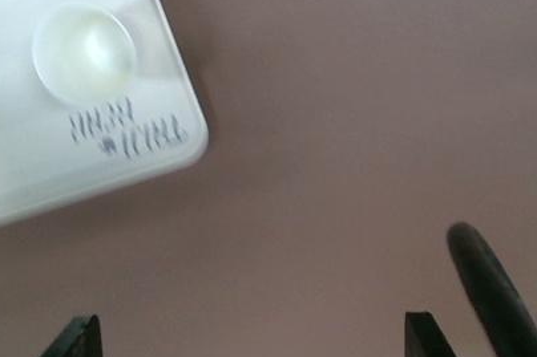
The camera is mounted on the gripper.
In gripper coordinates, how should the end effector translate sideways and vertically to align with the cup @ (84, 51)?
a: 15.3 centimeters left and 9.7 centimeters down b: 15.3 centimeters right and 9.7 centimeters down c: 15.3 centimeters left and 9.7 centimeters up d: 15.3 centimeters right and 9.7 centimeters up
c: 15.3 centimeters left and 9.7 centimeters up

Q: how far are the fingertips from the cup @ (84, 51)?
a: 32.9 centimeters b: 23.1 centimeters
a: 32.9 centimeters

